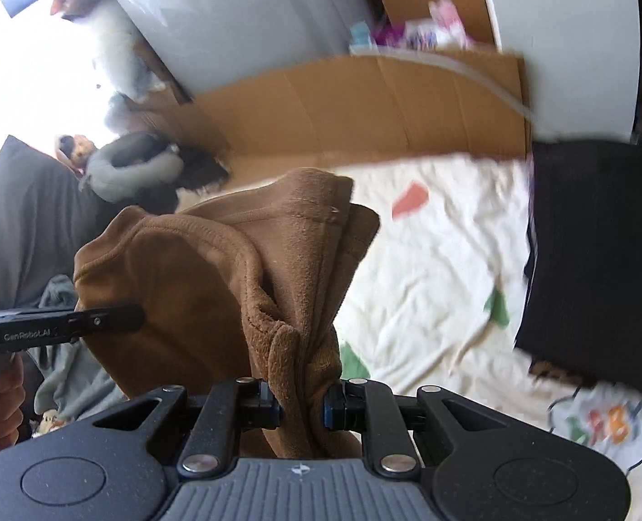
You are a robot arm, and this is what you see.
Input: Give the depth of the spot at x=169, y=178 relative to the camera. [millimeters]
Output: Maybe 809 mm.
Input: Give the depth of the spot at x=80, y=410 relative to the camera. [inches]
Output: The depth is 21.4 in.
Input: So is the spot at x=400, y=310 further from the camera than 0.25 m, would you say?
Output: Yes
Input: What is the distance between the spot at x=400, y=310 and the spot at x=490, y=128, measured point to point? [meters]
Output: roughly 0.341 m
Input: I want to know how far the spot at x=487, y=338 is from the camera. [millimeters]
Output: It's about 364 mm away.
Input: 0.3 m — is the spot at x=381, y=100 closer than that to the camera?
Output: No
